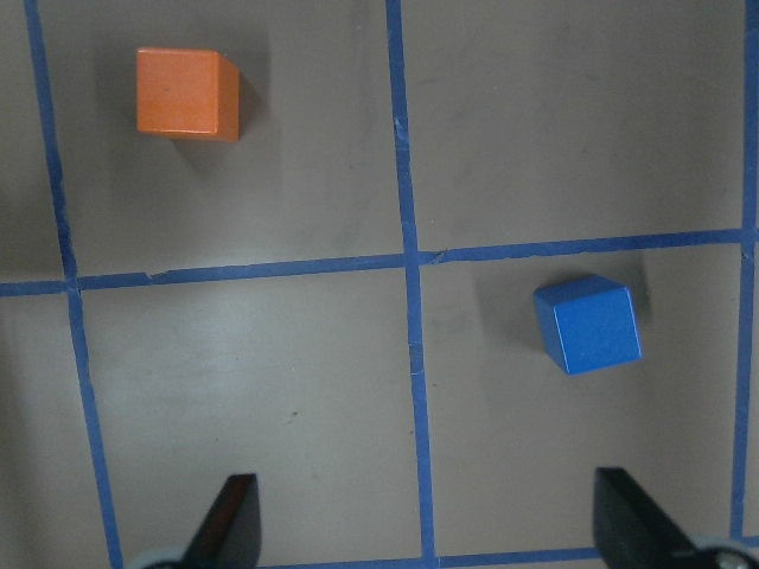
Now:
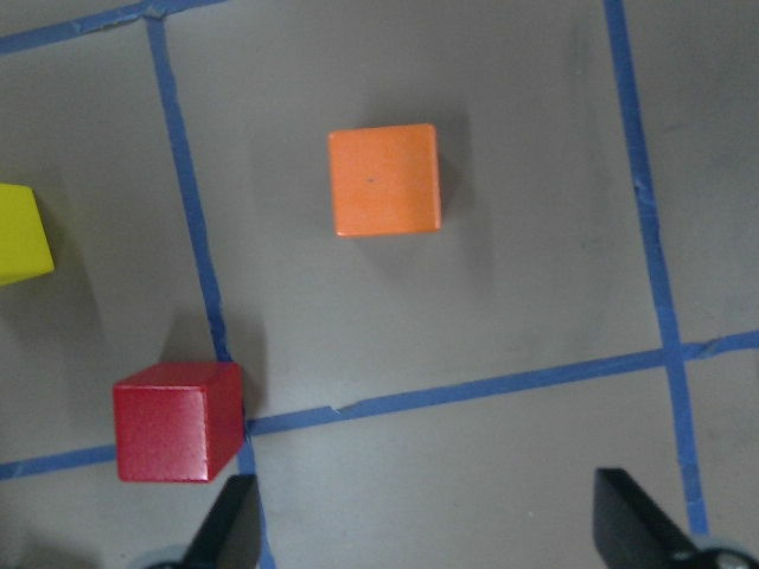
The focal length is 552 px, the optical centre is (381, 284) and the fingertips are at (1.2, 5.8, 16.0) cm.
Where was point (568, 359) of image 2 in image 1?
[332, 254]
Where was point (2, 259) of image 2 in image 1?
out of view
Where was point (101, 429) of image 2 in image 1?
out of view
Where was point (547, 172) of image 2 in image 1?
[328, 105]
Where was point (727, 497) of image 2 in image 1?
[442, 371]
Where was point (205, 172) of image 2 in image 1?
[56, 72]
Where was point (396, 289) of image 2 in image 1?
[203, 185]
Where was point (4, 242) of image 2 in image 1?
out of view
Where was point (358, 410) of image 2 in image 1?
[167, 278]
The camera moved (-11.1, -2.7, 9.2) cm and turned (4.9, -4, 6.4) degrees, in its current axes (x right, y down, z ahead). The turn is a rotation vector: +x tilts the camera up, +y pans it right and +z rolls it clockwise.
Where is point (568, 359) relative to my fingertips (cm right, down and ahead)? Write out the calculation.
Same point in image 1: (332, 254)
Lens distortion: small
With the camera's turn undone = (332, 254) rotated by (-4.9, 4, -6.4) degrees = (370, 305)
Parallax in x = 370 - 568 = -198 px
Pixels from centre = 370 - 381 = -11 px
Depth = (focal length × move right - pixels from centre × move ahead) / parallax = (552 × (-11.1) - (-11) × 9.2) / (-198) = (-6127.2 - (-101.2)) / (-198) = -6026 / (-198) = 30.4 cm
Right of the camera = (x - centre x) × depth / focal length = (568 - 381) × 30.4 / 552 = 10.3 cm
Down from the camera = (y - centre y) × depth / focal length = (359 - 284) × 30.4 / 552 = 4.1 cm
From the fingertips = (right, down, depth) - fingertips = (10.3, 4.1, 30.4) - (1.2, 5.8, 16.0) = (9.1, -1.7, 14.4) cm
Would closing now pinch that exact spot? no
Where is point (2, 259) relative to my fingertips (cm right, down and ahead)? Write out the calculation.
Same point in image 1: out of view, so can't triangulate
Estimated depth ≈ 27.3 cm
Right of the camera = (x - centre x) × depth / focal length = (2 - 381) × 27.3 / 552 = -18.7 cm
Down from the camera = (y - centre y) × depth / focal length = (259 - 284) × 27.3 / 552 = -1.2 cm
From the fingertips = (right, down, depth) - fingertips = (-18.7, -1.2, 27.3) - (1.2, 5.8, 16.0) = (-19.9, -7.0, 11.3) cm
Would closing now pinch that exact spot? no
